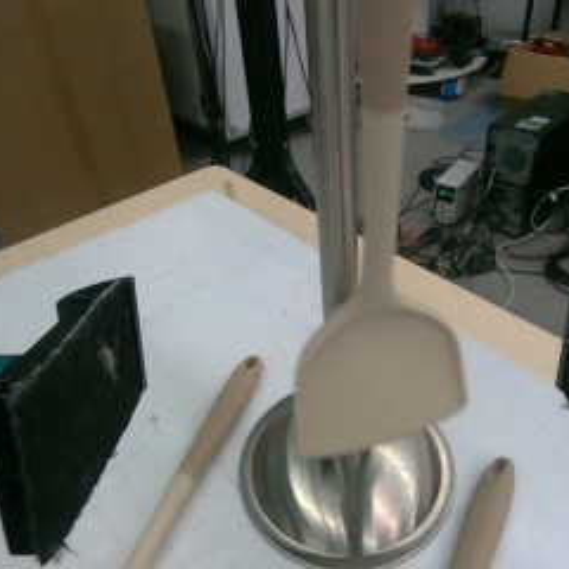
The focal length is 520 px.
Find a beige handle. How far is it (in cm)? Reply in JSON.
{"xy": [489, 503], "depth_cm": 31.1}
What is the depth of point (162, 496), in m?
0.34
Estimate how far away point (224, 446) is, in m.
0.38
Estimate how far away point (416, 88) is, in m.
2.71
